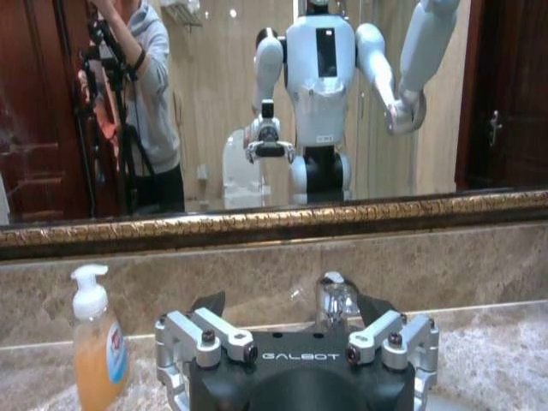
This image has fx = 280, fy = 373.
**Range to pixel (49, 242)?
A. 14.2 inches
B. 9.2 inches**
A.

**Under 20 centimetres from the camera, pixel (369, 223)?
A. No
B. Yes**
A.

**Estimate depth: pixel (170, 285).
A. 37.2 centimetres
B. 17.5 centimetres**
A.

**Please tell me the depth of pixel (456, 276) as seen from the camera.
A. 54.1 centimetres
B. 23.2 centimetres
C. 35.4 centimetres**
C.

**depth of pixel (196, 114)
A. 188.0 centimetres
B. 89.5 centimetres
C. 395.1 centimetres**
A.

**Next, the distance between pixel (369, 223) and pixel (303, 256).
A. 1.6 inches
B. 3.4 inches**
B.

